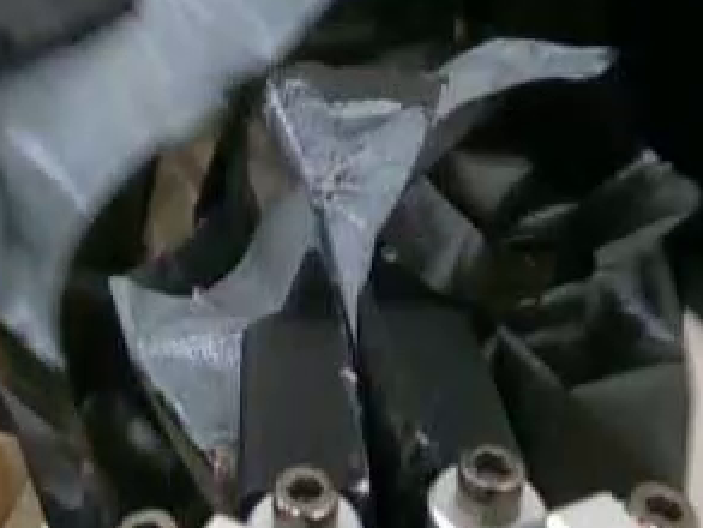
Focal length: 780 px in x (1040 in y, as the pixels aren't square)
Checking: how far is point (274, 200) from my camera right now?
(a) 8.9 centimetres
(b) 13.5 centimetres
(b) 13.5 centimetres
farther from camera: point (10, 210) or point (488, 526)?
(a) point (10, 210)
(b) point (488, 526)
(a) point (10, 210)
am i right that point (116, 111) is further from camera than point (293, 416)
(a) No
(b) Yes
(b) Yes
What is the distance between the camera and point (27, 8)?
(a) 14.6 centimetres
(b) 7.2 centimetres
(a) 14.6 centimetres
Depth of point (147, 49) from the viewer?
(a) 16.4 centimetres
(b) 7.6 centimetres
(a) 16.4 centimetres
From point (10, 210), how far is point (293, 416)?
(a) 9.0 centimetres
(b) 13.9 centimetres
(a) 9.0 centimetres
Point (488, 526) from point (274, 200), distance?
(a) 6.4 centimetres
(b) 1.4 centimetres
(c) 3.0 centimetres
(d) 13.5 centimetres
(a) 6.4 centimetres
